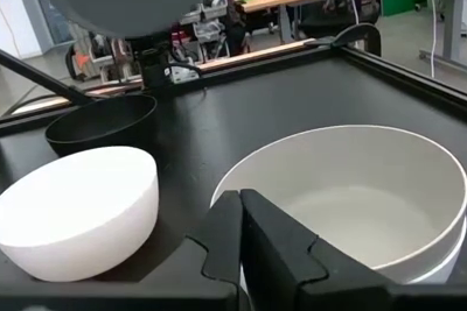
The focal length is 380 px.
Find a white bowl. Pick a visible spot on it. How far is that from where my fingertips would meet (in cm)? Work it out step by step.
Where the fingertips would meet: at (237, 206), depth ~ 10.9 cm
White bowl: at (71, 219), depth ~ 39.0 cm
Ahead = object depth - fingertip depth = 39.0 - 10.9 = 28.1 cm
Right of the fingertips ~ -14.4 cm
Down from the fingertips ~ 6.2 cm
Total distance = sqrt(ahead**2 + right**2 + down**2) = sqrt(28.1**2 + (-14.4)**2 + 6.2**2) = 32.2 cm
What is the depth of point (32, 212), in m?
0.372
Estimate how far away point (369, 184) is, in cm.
28.2
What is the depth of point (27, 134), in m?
0.688
